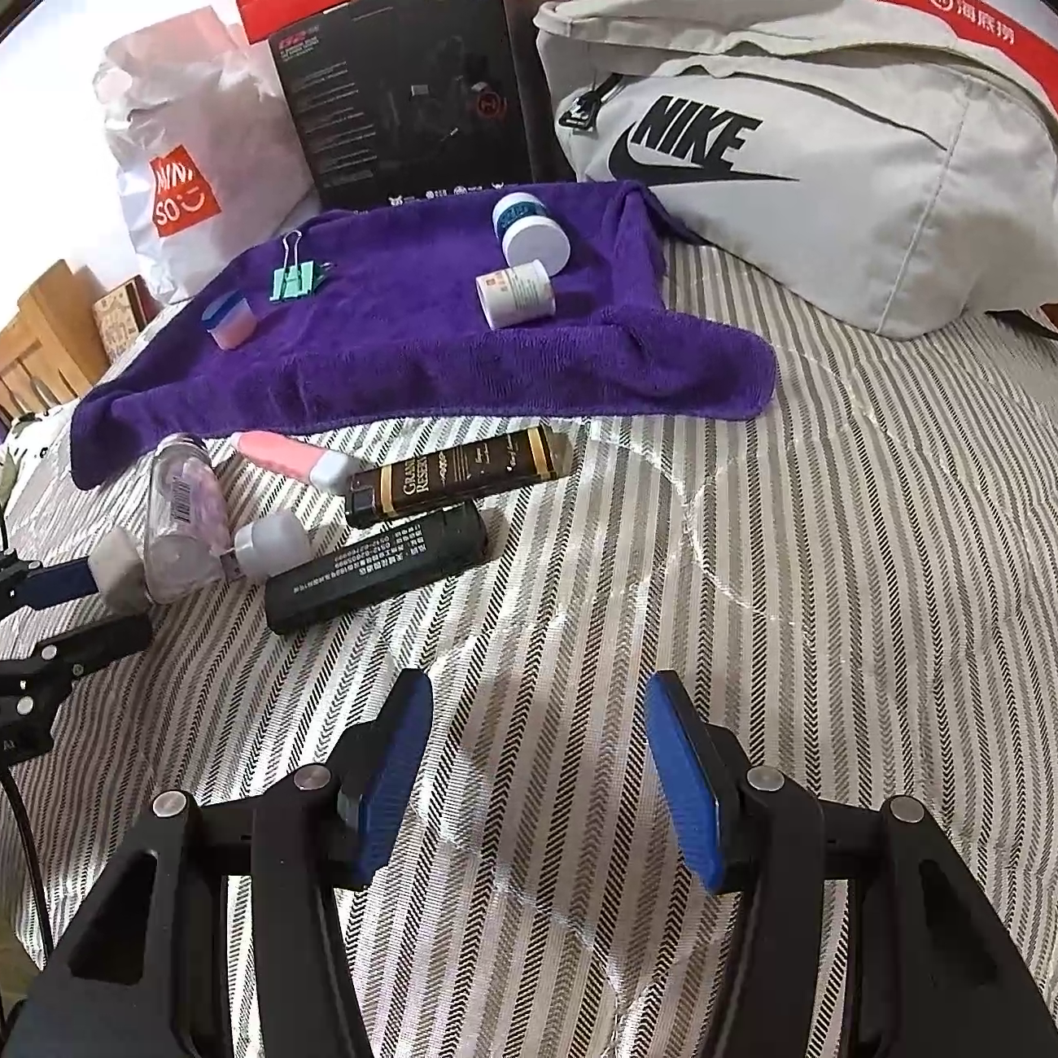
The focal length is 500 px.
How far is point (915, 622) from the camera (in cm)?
12.5
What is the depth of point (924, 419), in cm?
17.0
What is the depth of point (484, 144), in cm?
30.4
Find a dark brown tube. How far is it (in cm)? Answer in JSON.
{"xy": [512, 461], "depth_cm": 16.9}
